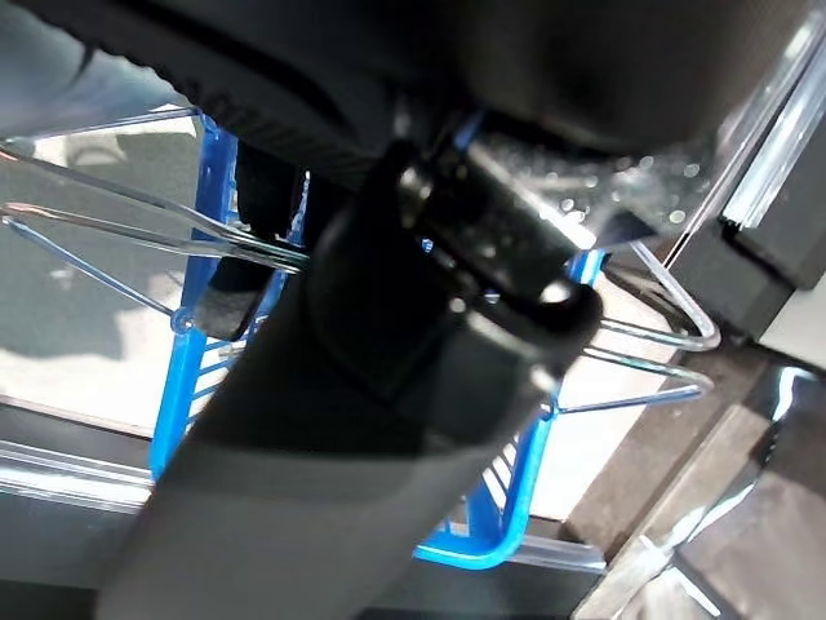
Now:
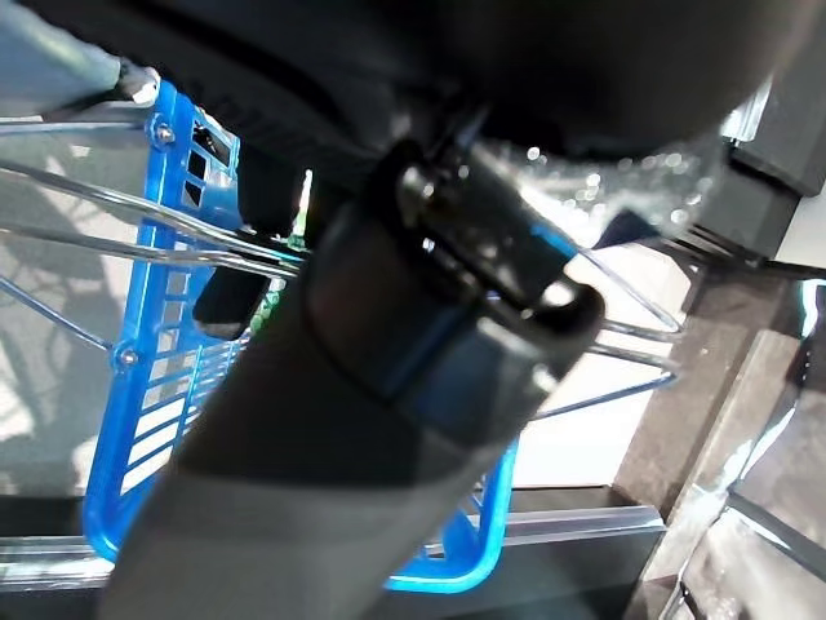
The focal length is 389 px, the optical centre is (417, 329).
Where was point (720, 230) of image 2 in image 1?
[712, 302]
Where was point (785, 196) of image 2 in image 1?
[780, 286]
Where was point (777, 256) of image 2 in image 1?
[761, 339]
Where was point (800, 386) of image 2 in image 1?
[762, 466]
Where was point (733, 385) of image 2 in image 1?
[696, 451]
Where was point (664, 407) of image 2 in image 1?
[629, 457]
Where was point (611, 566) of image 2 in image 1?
[546, 597]
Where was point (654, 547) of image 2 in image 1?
[592, 588]
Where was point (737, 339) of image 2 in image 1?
[710, 408]
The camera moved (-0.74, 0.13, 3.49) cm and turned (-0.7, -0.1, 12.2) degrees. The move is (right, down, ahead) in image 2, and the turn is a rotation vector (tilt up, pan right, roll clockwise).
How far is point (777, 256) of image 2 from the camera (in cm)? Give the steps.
In image 1: (761, 339)
Lens distortion: small
With the camera's turn undone = (761, 339) rotated by (0.7, 0.1, -12.2) degrees = (756, 261)
Shift in x = 756 − 777 = -21 px
Pixels from centre = 756 − 417 = 339 px
Depth = (focal length × move right − pixels from centre × move ahead) ÷ shift = (389 × (-0.74) − 339 × 3.49) ÷ (-21) = (-287.86 − 1183.11) ÷ (-21) = -1470.97 ÷ (-21) = 70.0 cm
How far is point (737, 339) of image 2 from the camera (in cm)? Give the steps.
In image 1: (710, 408)
Lens distortion: small
With the camera's turn undone = (710, 408) rotated by (0.7, 0.1, -12.2) degrees = (720, 340)
Shift in x = 720 − 737 = -17 px
Pixels from centre = 720 − 417 = 303 px
Depth = (focal length × move right − pixels from centre × move ahead) ÷ shift = (389 × (-0.74) − 303 × 3.49) ÷ (-17) = (-287.86 − 1057.47) ÷ (-17) = -1345.33 ÷ (-17) = 79.1 cm
